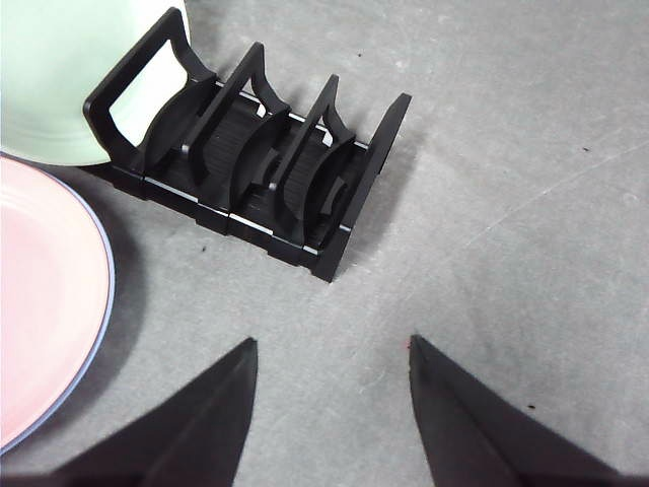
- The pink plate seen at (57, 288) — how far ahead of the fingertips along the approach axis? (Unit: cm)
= 15.9
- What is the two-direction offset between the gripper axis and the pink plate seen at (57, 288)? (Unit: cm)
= left by 17.6, down by 6.2
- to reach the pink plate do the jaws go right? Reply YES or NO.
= NO
